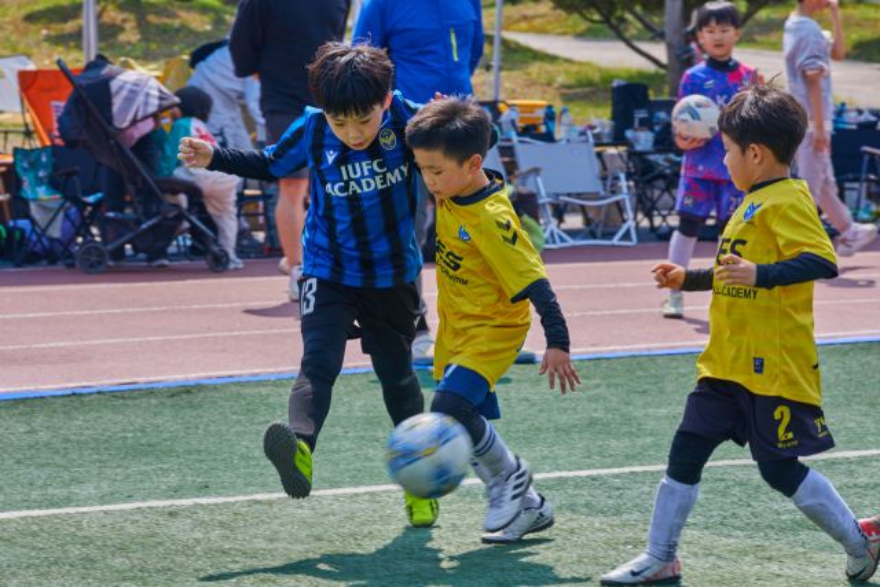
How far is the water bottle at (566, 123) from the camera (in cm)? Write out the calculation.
Opposite edges: (566, 106), (564, 141)
Actual size ≈ 39.5 cm
Apparent size = sqrt((566 - 564)^2 + (141 - 106)^2) = 35 px
Focal length ≈ 2140 px
Depth = focal length * actual size / apparent size = 2140 * 39.5 / 35 = 2415.1 cm
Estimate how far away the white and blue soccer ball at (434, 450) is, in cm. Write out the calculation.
Opposite edges: (385, 455), (471, 455)
Actual size ≈ 25.1 cm
Apparent size = 471 - 385 = 86 px
Depth = focal length * actual size / apparent size = 2140 * 25.1 / 86 = 624.6 cm
